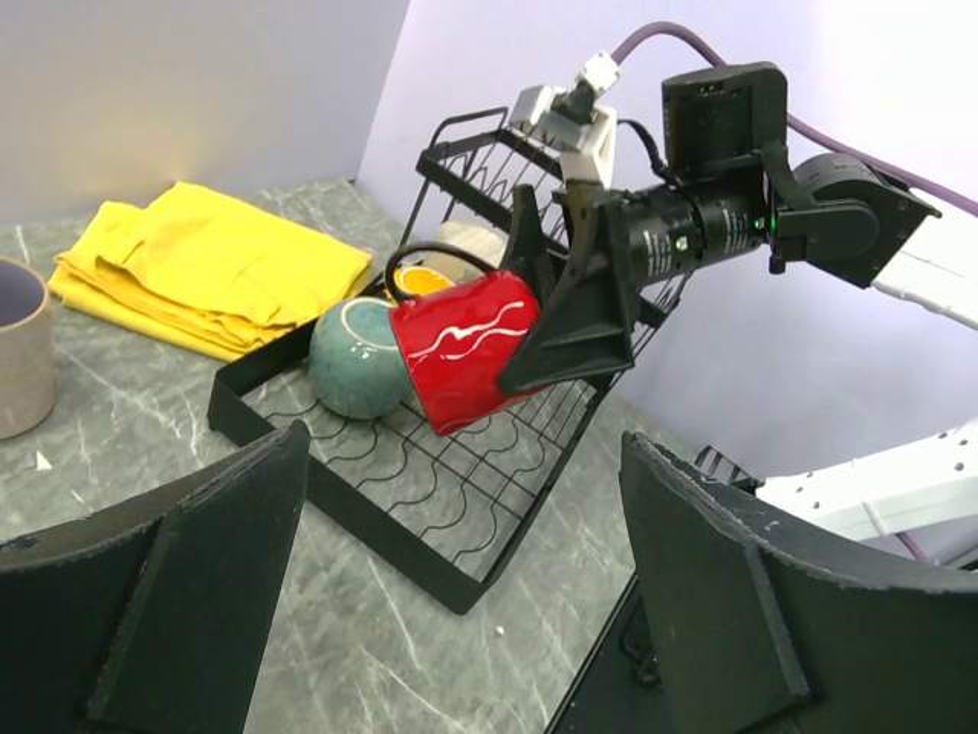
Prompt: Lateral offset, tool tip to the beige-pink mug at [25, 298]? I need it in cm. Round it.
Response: left by 34 cm

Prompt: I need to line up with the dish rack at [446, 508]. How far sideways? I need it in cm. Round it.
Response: left by 3 cm

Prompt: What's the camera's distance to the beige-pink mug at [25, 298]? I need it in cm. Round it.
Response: approx. 44 cm

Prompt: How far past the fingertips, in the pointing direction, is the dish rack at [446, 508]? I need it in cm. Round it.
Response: approx. 17 cm

